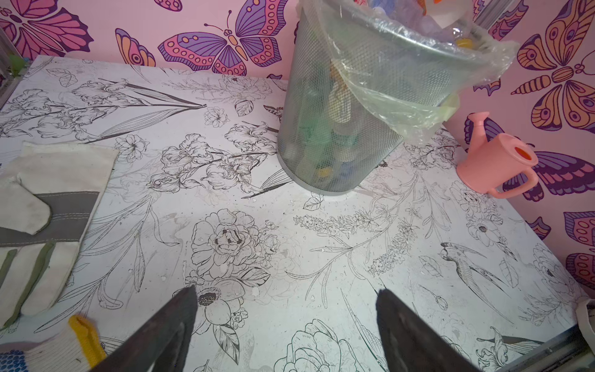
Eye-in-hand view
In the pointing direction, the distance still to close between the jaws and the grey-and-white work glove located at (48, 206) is 18.4 cm.
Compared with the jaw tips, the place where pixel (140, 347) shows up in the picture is lower.
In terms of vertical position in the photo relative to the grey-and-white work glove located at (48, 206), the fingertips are further down.
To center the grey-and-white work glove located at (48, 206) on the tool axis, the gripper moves 33.5 cm to the left and 7.2 cm down.
